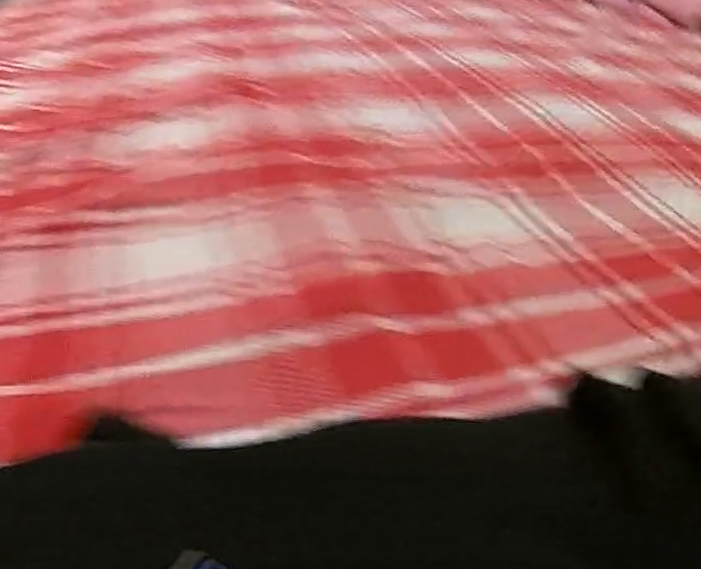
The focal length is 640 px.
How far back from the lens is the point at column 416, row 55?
24.3 inches
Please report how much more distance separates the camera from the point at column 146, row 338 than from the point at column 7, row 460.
2.1 inches
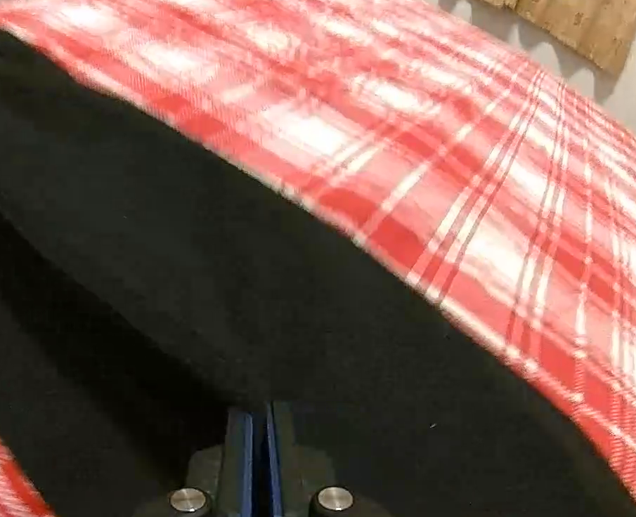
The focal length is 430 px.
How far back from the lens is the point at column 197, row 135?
11.7 inches
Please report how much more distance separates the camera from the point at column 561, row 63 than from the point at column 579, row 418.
61.2 inches
